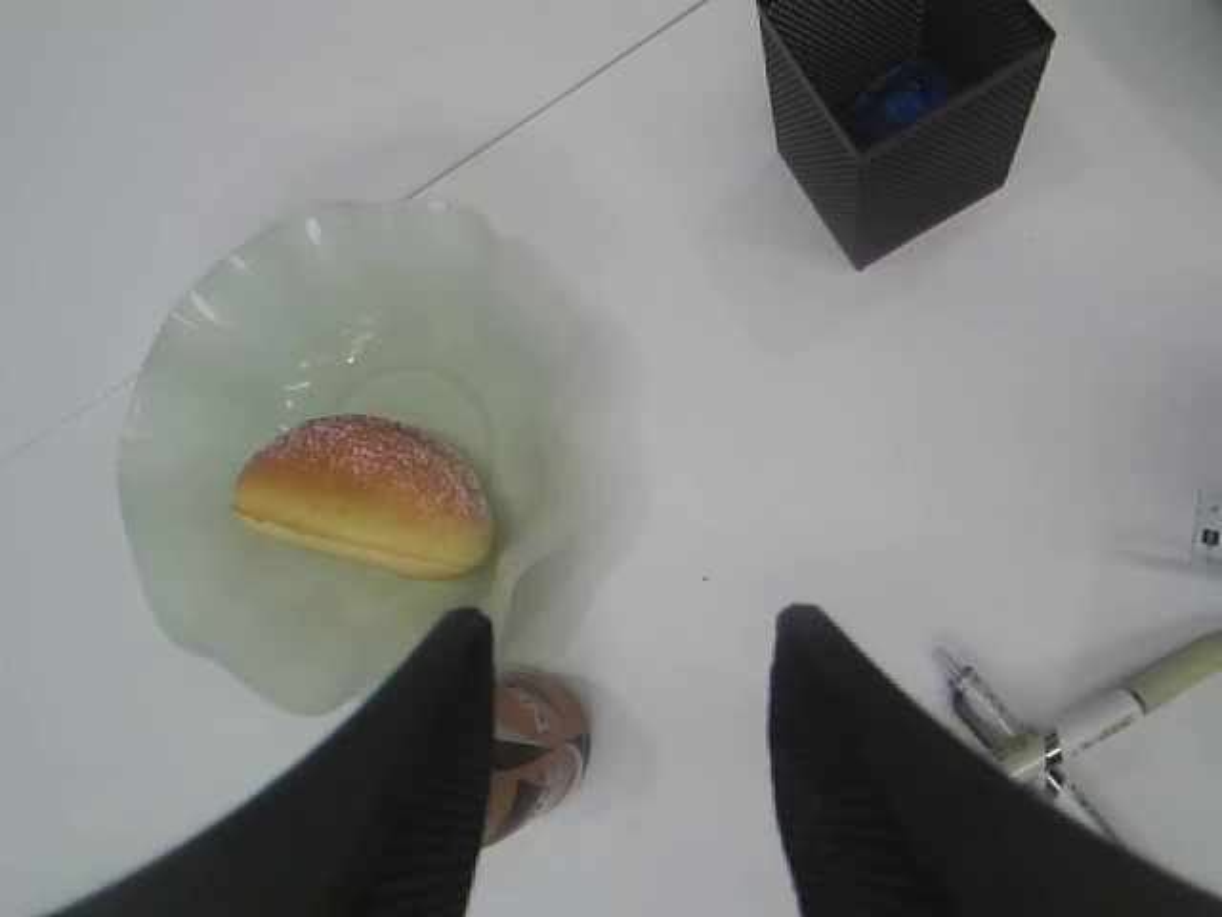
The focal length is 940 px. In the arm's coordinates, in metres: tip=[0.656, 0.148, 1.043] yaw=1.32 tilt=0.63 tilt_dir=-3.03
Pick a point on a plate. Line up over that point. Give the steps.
Plate: at (518, 346)
Where the gripper would land: (788, 651)
Gap right in the image ≈ -0.113 m
Gap up in the image ≈ 0.131 m
Image right, in the arm's axes = (cos(yaw), sin(yaw)) = (cos(1.32), sin(1.32)) = (0.248, 0.969)
Image up, in the arm's axes = (-sin(yaw), cos(yaw)) = (-0.969, 0.248)
Move = gap right × image right + gap up × image up = -0.113 × (0.248, 0.969) + 0.131 × (-0.969, 0.248) = (-0.155, -0.077) m
Target = tip + move = (0.656, 0.148) + (-0.155, -0.077) = (0.501, 0.071) m
Length of the move = √((-0.155)² + (-0.077)²) = 0.173 m
Lined up before the move (within 0.02 m)? 0.173 ≥ 0.02, so no
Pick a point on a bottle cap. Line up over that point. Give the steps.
Bottle cap: at (533, 747)
Where the gripper would land: (788, 651)
Gap right in the image ≈ -0.083 m
Gap up in the image ≈ -0.032 m
Image right, in the arm's axes = (cos(yaw), sin(yaw)) = (cos(1.32), sin(1.32)) = (0.248, 0.969)
Image up, in the arm's axes = (-sin(yaw), cos(yaw)) = (-0.969, 0.248)
Move = gap right × image right + gap up × image up = -0.083 × (0.248, 0.969) + (-0.032) × (-0.969, 0.248) = (0.010, -0.088) m
Target = tip + move = (0.656, 0.148) + (0.010, -0.088) = (0.666, 0.060) m
Length of the move = √(0.010² + (-0.088)²) = 0.089 m
Lined up before the move (within 0.02 m)? 0.089 ≥ 0.02, so no
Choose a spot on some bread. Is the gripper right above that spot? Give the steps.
Bread: at (361, 497)
Where the gripper would land: (788, 651)
Gap right in the image ≈ -0.162 m
Gap up in the image ≈ 0.059 m
Image right, in the arm's axes = (cos(yaw), sin(yaw)) = (cos(1.32), sin(1.32)) = (0.248, 0.969)
Image up, in the arm's axes = (-sin(yaw), cos(yaw)) = (-0.969, 0.248)
Move = gap right × image right + gap up × image up = -0.162 × (0.248, 0.969) + 0.059 × (-0.969, 0.248) = (-0.097, -0.142) m
Target = tip + move = (0.656, 0.148) + (-0.097, -0.142) = (0.559, 0.006) m
Length of the move = √((-0.097)² + (-0.142)²) = 0.172 m
Lined up (within 0.02 m)? 0.172 ≥ 0.02, so no
